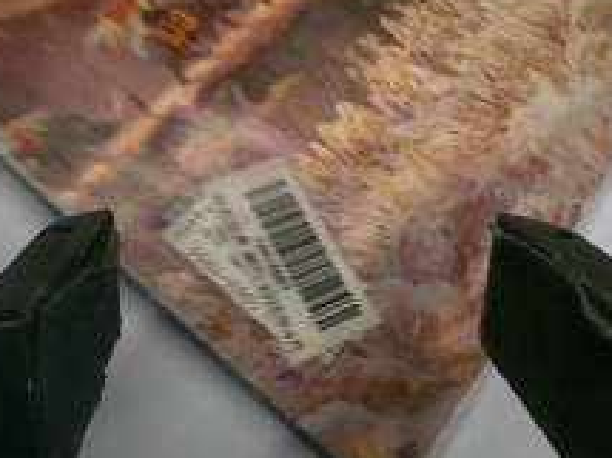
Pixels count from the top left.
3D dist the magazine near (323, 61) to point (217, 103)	3 cm.
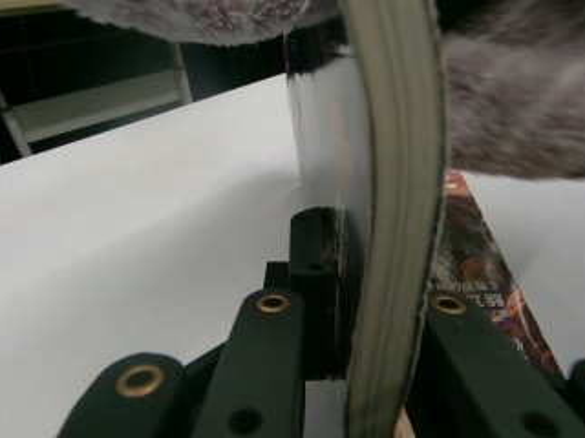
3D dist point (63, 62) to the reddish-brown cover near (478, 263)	177 cm.
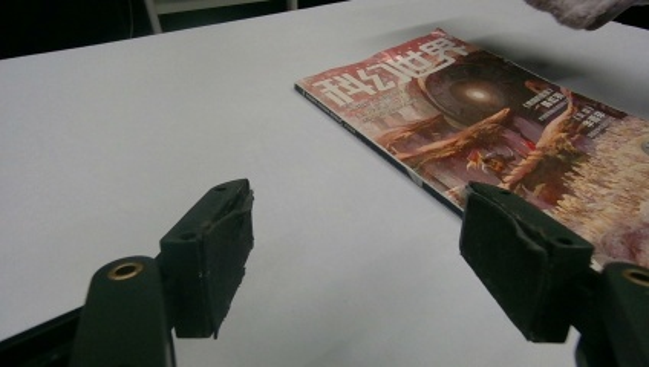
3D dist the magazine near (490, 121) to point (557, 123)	5 cm.
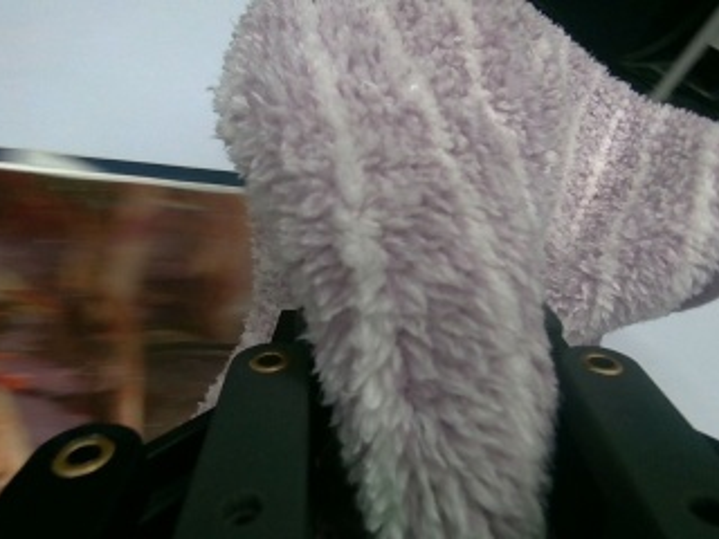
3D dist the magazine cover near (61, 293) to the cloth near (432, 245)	21 cm.
